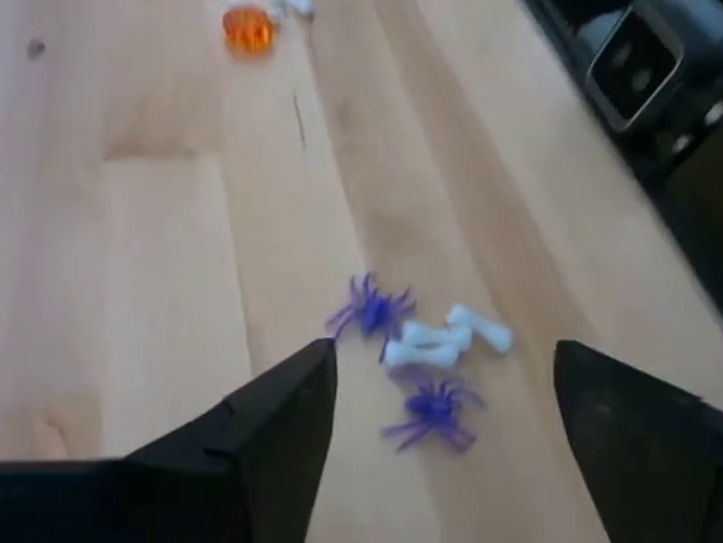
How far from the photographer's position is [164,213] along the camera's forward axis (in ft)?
0.614

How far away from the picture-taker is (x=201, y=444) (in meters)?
0.063

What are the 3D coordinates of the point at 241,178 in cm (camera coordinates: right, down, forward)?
(-4.7, -3.7, 19.9)

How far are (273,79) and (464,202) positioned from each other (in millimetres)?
106

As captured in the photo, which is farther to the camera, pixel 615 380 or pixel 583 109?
pixel 583 109

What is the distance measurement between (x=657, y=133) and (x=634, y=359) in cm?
10.9

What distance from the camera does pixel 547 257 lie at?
0.642 ft

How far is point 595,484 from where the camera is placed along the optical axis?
85 mm

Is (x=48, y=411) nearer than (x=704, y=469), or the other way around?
(x=704, y=469)

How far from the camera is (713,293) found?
0.195m

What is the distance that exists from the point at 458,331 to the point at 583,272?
0.064 metres

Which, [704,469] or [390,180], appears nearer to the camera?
[704,469]

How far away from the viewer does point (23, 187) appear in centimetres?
18.6

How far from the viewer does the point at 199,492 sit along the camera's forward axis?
0.164 ft

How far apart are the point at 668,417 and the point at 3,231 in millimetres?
202

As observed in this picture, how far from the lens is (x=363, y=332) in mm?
171

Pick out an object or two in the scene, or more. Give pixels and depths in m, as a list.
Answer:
- white bone (443, 338): 0.171 m

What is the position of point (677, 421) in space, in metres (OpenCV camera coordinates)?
(0.045, 0.021, 0.065)
